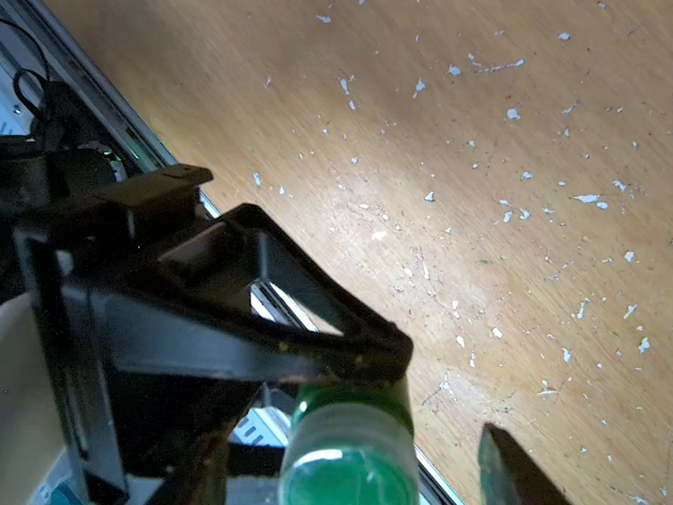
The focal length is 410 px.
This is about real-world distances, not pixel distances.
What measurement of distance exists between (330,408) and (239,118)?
0.967 feet

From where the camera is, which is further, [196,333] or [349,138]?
[349,138]

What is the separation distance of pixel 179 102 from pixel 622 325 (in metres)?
0.388

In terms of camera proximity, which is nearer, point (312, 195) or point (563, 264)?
point (563, 264)

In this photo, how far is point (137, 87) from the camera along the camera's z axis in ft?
1.235

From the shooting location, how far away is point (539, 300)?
0.994ft

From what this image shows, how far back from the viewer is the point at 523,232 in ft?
0.962

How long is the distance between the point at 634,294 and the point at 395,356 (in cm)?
25.1

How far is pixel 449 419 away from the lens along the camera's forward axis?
35.7 centimetres

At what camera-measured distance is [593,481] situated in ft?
1.073

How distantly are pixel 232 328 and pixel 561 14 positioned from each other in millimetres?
270

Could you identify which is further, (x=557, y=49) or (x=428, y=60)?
(x=428, y=60)

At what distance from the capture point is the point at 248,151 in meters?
0.353

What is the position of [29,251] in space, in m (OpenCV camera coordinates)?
(-0.082, -0.001, 0.112)

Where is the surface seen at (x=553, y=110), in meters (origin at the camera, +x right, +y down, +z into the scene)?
(0.144, -0.088, 0.265)

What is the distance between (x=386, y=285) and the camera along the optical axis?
1.123ft

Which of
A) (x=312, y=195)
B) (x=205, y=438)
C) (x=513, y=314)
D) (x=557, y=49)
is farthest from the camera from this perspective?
(x=312, y=195)

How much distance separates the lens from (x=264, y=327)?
0.110m

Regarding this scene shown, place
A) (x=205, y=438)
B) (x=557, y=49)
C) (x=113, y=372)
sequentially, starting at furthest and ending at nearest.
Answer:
1. (x=557, y=49)
2. (x=113, y=372)
3. (x=205, y=438)

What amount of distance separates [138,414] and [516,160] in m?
0.261

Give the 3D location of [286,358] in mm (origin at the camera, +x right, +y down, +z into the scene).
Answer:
(-13, 25, 108)

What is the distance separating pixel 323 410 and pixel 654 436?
1.039ft

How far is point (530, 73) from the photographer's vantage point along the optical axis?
26.3cm
